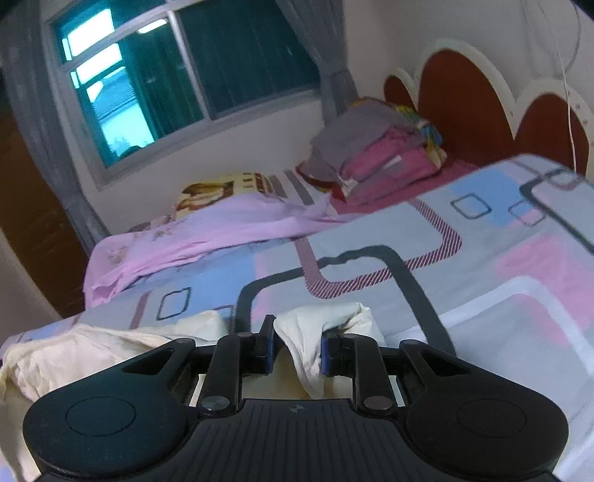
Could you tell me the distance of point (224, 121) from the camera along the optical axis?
1.505 m

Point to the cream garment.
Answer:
(316,330)

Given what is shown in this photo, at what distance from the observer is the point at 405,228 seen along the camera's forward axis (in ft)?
1.435

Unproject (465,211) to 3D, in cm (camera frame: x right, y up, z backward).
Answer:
(29.9, 8.0, -42.3)

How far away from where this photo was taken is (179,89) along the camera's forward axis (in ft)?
4.478

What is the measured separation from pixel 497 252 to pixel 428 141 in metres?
0.965

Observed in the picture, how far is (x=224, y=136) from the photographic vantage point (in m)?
1.531

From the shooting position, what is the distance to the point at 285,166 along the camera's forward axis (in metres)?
1.695

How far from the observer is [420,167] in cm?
105.8

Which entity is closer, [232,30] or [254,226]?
[254,226]

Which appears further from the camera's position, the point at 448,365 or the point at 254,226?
the point at 254,226

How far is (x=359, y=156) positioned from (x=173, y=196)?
117.8cm

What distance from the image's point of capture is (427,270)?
352 millimetres

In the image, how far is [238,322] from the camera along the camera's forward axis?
0.379 m

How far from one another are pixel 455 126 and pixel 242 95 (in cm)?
121.8

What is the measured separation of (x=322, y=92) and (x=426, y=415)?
1.782m

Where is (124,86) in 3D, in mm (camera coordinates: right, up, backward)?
(-1100, 1079, -1249)

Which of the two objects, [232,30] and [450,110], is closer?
[450,110]
